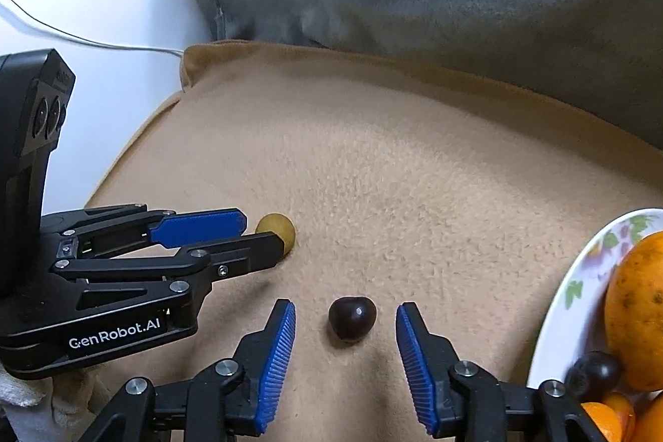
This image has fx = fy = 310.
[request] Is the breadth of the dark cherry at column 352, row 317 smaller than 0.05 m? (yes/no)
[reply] yes
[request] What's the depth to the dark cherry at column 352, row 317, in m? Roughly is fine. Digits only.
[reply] 0.14
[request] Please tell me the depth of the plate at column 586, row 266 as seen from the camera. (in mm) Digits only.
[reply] 107
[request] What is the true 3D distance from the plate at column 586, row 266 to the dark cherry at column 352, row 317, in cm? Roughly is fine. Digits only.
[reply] 11
